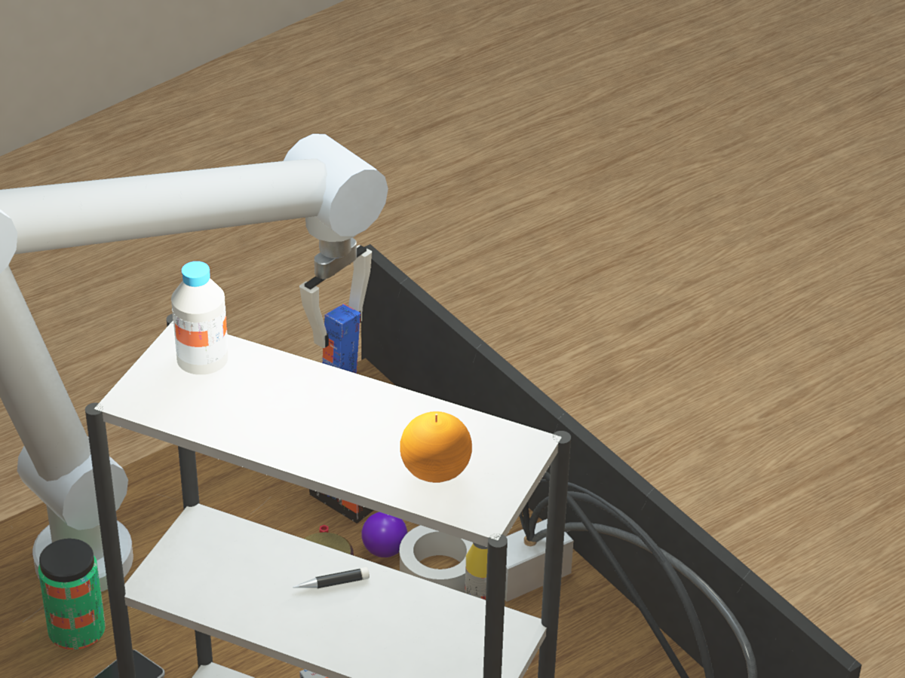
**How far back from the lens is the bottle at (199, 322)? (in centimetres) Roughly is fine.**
roughly 233 cm

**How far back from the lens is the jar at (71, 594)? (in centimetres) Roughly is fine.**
roughly 278 cm

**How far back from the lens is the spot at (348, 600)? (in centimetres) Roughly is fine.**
roughly 251 cm

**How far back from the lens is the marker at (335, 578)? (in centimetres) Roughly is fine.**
roughly 252 cm

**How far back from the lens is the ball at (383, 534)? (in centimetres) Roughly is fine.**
roughly 296 cm

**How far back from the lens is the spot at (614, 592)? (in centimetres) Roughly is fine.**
roughly 296 cm

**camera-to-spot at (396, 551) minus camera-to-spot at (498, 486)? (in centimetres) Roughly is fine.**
roughly 74 cm

